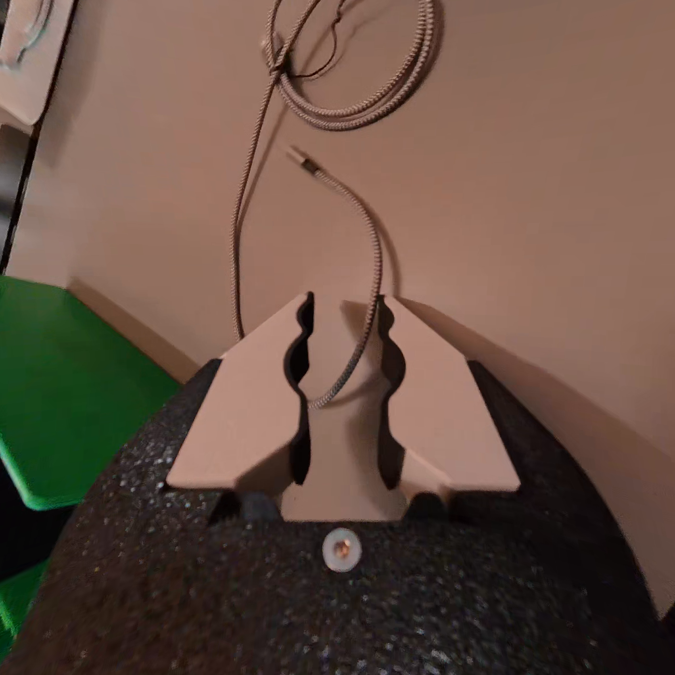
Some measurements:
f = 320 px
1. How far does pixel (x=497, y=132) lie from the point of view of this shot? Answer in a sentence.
The camera is 13.4 cm from pixel (x=497, y=132).
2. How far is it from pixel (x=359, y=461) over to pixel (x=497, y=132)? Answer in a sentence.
I get 16.4 cm.
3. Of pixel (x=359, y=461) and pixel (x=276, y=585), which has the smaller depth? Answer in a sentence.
It looks like pixel (x=276, y=585) is nearer.
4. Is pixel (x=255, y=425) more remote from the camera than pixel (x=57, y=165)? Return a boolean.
false
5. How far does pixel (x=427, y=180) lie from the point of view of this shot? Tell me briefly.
14.8 cm.
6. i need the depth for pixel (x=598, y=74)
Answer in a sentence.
It's about 11.7 cm away.
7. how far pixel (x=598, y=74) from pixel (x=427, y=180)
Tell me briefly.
approx 7.0 cm
